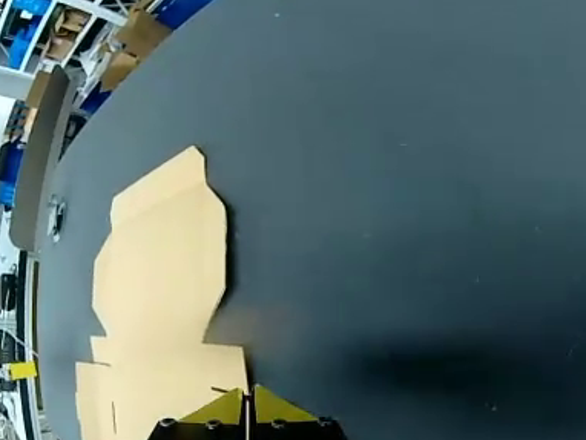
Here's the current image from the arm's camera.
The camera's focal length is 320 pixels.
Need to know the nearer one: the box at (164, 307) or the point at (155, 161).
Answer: The box at (164, 307).
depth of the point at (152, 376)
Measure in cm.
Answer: 26.8 cm.
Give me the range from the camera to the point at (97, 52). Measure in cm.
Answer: 234.8 cm.
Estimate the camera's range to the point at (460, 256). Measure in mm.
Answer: 149 mm.
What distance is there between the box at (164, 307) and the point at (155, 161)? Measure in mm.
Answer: 170 mm.
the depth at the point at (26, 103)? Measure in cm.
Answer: 159.7 cm.
